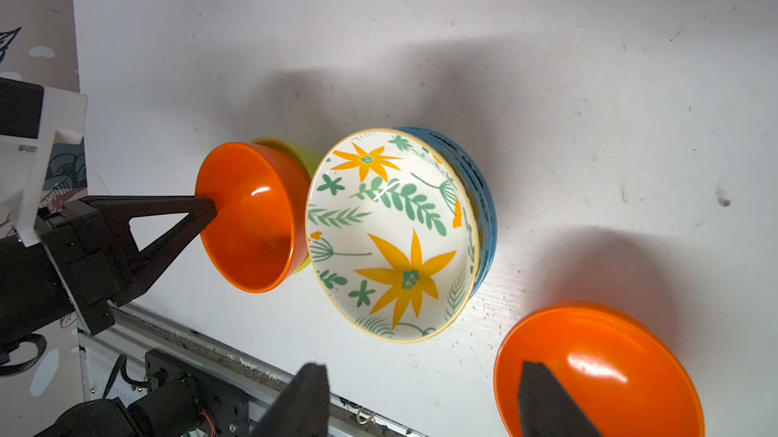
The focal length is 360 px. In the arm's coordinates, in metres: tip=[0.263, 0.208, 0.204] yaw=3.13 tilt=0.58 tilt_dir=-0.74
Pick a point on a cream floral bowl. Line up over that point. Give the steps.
Cream floral bowl: pixel (390, 216)
Where the gripper would land: (536, 229)
Gap right in the picture ≈ -0.098 m
Gap up in the picture ≈ 0.008 m
Picture right, in the arm's axes = (cos(yaw), sin(yaw)) = (cos(3.13), sin(3.13)) = (-1.000, 0.012)
Picture up, in the arm's axes = (-sin(yaw), cos(yaw)) = (-0.012, -1.000)
Move = gap right × picture right + gap up × picture up = -0.098 × (-1.000, 0.012) + 0.008 × (-0.012, -1.000) = (0.098, -0.009) m
New position = tip + move = (0.263, 0.208) + (0.098, -0.009) = (0.361, 0.199) m
Distance to move = √(0.098² + (-0.009)²) = 0.098 m
Already lined up (within 0.02 m)? 0.098 ≥ 0.02, so no
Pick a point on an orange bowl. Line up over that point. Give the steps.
Orange bowl: pixel (616, 369)
Where the gripper would land: (536, 229)
Gap right in the picture ≈ 0.055 m
Gap up in the picture ≈ -0.078 m
Picture right, in the arm's axes = (cos(yaw), sin(yaw)) = (cos(3.13), sin(3.13)) = (-1.000, 0.012)
Picture up, in the arm's axes = (-sin(yaw), cos(yaw)) = (-0.012, -1.000)
Move = gap right × picture right + gap up × picture up = 0.055 × (-1.000, 0.012) + (-0.078) × (-0.012, -1.000) = (-0.054, 0.079) m
New position = tip + move = (0.263, 0.208) + (-0.054, 0.079) = (0.209, 0.287) m
Distance to move = √((-0.054)² + 0.079²) = 0.096 m
Already lined up (within 0.02 m)? 0.096 ≥ 0.02, so no
